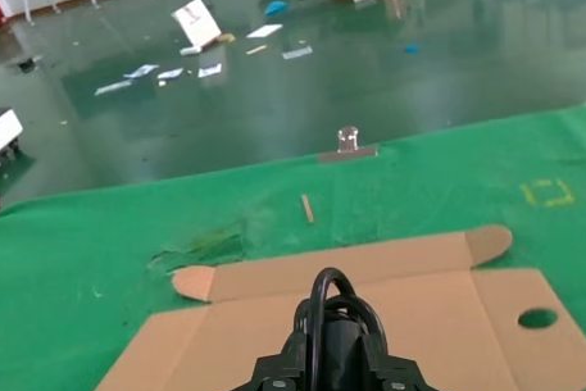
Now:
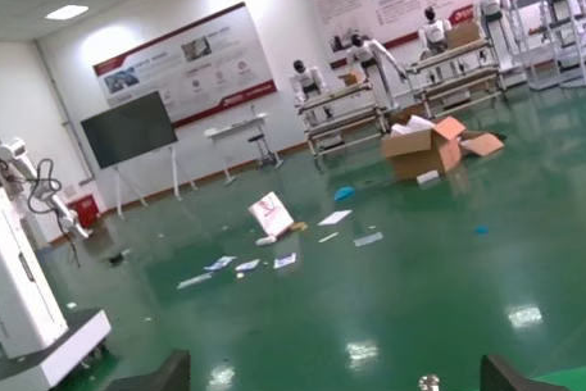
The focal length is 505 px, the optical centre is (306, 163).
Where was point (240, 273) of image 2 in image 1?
[162, 81]
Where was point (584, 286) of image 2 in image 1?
[499, 104]
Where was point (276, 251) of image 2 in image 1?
[201, 61]
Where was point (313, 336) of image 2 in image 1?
[235, 140]
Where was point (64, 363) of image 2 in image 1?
out of view
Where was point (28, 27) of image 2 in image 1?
out of view
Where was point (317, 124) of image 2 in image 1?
out of view
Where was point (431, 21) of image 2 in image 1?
out of view
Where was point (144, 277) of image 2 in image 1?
[58, 83]
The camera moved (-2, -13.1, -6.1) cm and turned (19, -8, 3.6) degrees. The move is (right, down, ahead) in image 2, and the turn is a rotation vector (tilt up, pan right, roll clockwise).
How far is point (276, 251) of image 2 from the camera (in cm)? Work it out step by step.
Match in image 1: (201, 61)
Lens distortion: small
Corrected for the turn = (201, 61) rotated by (-19, 8, -3.6) degrees = (273, 235)
Parallax in y = 235 - 251 = -16 px
Pixels from centre = 235 - 163 = 72 px
Depth = (focal length × move down - pixels from centre × move ahead) / parallax = (505 × (-13.1) - 72 × (-6.1)) / (-16) = (-6615.5 - (-439.2)) / (-16) = -6176.3 / (-16) = 386.0 cm
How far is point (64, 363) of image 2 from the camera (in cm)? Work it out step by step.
Match in image 1: out of view, so can't triangulate
Depth ≈ 256.7 cm
